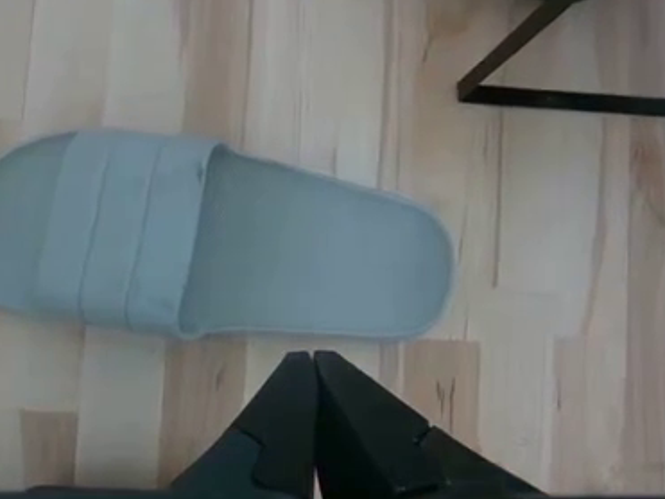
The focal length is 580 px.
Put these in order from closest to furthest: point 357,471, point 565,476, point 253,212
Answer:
point 357,471 → point 253,212 → point 565,476

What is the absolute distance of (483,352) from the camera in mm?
338

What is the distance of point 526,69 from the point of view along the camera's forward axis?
1.188 feet

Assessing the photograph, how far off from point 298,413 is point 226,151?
0.223 metres

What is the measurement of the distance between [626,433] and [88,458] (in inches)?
11.84

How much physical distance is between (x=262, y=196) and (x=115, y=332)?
0.108m

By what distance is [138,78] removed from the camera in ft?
1.039

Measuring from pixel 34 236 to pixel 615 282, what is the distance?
1.060 ft

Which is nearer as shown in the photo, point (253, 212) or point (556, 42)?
point (253, 212)

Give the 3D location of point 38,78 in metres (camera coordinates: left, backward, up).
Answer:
(0.163, -0.305, 0.095)

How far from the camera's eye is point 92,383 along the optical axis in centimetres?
29.5

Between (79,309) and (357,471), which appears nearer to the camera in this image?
(357,471)

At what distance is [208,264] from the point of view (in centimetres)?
28.7

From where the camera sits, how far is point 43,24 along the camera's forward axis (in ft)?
1.014

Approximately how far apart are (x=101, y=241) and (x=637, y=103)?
1.046ft

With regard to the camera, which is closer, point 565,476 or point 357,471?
point 357,471

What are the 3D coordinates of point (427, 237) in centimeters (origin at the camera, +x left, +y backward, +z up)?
(-4.8, -31.6, 0.6)

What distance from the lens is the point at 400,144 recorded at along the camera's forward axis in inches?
13.47

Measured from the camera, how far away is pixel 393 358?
0.328m

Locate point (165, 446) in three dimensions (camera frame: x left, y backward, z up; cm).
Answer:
(9.0, -29.9, -10.5)

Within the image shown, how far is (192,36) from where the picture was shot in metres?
0.325

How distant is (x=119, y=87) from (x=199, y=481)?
0.299 metres

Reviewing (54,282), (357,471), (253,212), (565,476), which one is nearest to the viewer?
(357,471)
